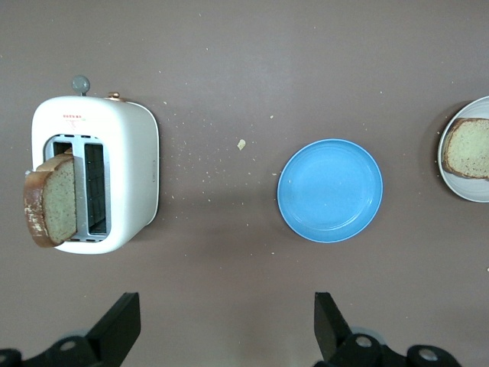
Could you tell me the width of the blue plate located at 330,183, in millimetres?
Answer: The blue plate located at 330,183: about 198mm.
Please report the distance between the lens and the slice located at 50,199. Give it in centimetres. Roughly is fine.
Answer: Roughly 35cm from the viewpoint.
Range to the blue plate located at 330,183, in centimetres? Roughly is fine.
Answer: Around 57cm.
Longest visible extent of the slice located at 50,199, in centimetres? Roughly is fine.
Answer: 11cm end to end.
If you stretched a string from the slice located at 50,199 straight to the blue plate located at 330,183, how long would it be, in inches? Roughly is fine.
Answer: About 18in, straight-line.
